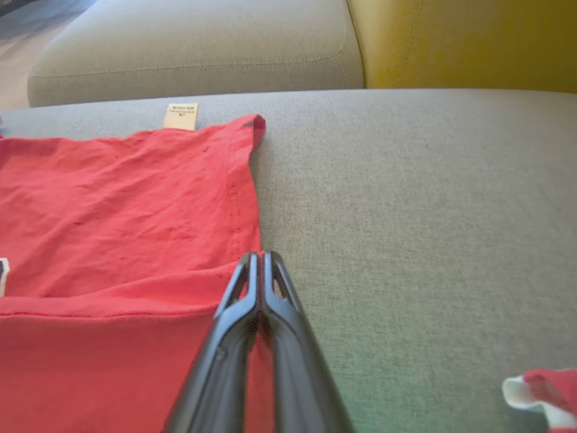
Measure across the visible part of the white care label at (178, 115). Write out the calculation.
Real span ≈ 3.0 cm
Opposite edges: (166, 114), (197, 117)
Span in pixels = √((197 - 166)² + (117 - 114)²) = 31 px
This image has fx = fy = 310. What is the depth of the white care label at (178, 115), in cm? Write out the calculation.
Depth = focal length × real span / span in pixels = 310 × 3.0 / 31 = 30.0 cm
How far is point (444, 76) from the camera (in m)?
0.389
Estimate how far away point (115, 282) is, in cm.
16.1
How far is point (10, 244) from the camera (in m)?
0.182
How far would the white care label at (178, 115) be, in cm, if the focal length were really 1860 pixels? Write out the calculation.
Depth = focal length × real span / span in pixels = 1860 × 3.0 / 31 = 180.0 cm
